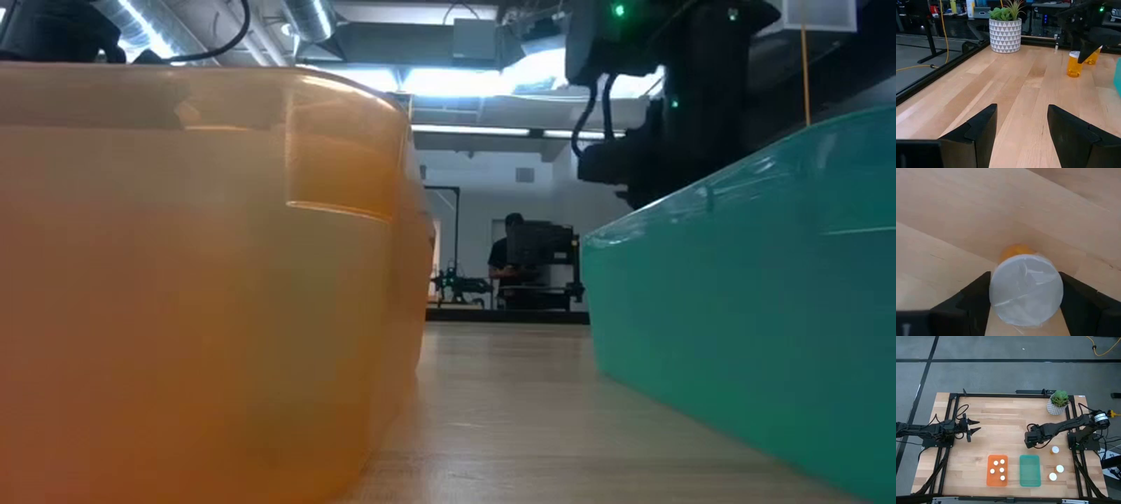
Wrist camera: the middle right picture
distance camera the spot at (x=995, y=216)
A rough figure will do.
I'd say 6 in.

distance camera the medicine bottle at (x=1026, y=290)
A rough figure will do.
I'd say 3 in.

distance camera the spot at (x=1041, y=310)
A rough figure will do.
I'd say 4 in.

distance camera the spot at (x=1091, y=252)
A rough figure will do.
I'd say 6 in.

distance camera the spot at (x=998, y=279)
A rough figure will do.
I'd say 3 in.

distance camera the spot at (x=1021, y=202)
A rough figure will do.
I'd say 6 in.

